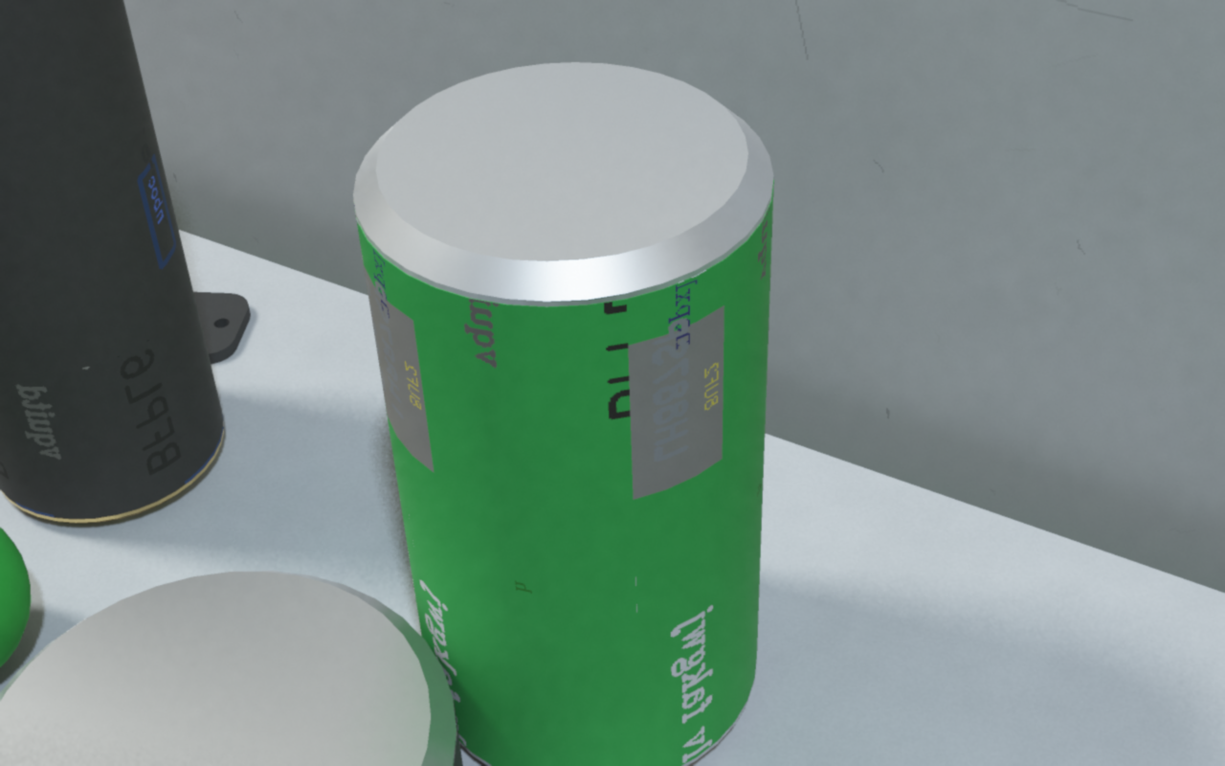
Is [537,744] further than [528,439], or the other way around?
[537,744]

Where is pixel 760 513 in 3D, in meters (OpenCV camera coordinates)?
(0.027, 0.023, 0.298)

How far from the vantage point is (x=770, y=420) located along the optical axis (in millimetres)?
412

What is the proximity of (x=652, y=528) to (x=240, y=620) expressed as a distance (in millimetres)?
84

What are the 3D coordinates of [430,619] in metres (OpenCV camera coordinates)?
(-0.033, 0.043, 0.301)

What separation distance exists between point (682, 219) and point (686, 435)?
0.036 m

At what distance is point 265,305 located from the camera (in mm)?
435

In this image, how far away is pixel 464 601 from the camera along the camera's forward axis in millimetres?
285

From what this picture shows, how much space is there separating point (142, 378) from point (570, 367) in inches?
5.66

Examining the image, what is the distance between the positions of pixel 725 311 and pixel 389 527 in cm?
14.3

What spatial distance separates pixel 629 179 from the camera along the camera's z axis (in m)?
0.252

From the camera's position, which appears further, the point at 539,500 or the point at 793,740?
the point at 793,740

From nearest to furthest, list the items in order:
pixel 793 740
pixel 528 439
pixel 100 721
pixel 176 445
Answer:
pixel 528 439 < pixel 100 721 < pixel 793 740 < pixel 176 445

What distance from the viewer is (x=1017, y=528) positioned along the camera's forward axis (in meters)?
0.364

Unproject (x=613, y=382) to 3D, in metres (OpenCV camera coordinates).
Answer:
(0.000, 0.000, 0.247)

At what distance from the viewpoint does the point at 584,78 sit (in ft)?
0.908

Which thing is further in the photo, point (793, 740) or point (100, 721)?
point (793, 740)

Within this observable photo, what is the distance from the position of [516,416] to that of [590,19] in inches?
5.76

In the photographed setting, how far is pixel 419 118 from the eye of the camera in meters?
0.268

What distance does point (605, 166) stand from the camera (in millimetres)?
255

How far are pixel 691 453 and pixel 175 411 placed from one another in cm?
14.9

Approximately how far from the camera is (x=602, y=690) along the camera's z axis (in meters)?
0.290

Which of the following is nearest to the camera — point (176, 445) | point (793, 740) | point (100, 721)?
point (100, 721)
